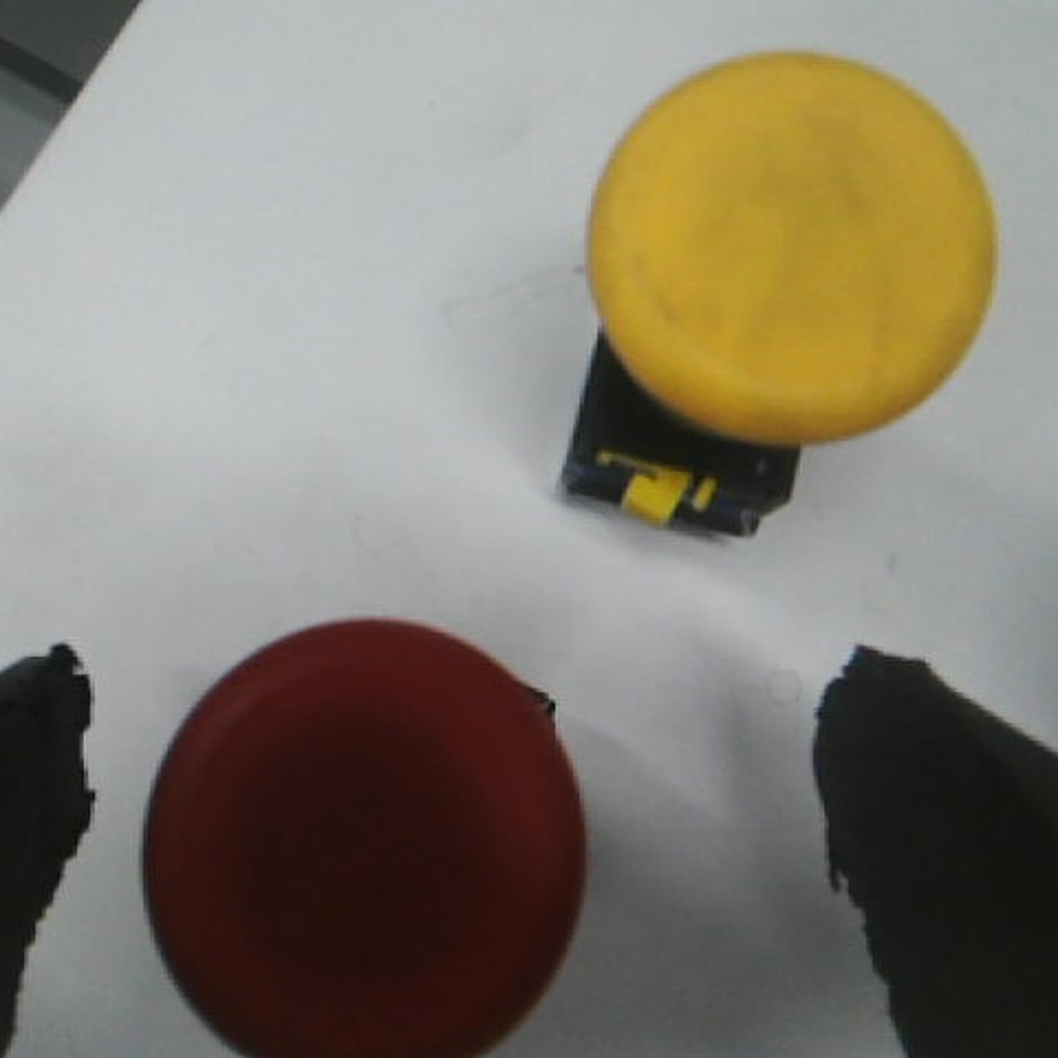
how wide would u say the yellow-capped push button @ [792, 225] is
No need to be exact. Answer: 4 centimeters
